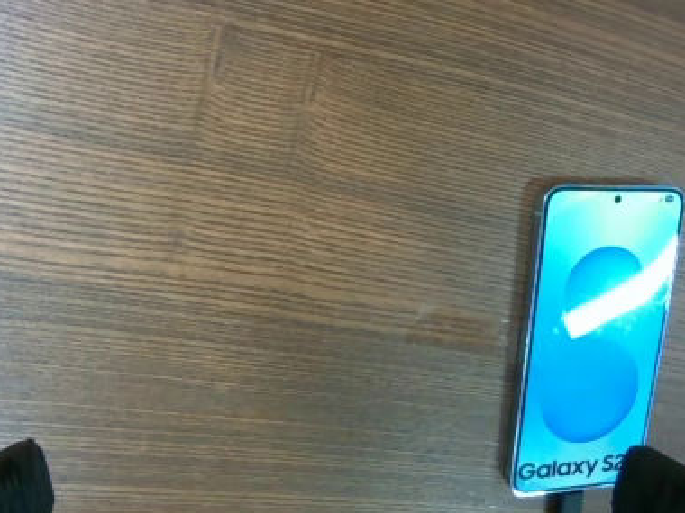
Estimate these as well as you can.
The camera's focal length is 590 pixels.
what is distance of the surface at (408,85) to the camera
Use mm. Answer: The camera is 228 mm from the surface at (408,85).
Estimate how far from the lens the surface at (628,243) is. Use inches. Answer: 10.1 in, roughly.
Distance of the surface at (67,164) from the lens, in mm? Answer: It's roughly 206 mm from the lens.
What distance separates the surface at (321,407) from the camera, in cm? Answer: About 24.7 cm.
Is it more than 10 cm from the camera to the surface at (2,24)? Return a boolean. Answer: True
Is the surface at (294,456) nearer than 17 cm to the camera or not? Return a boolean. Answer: False
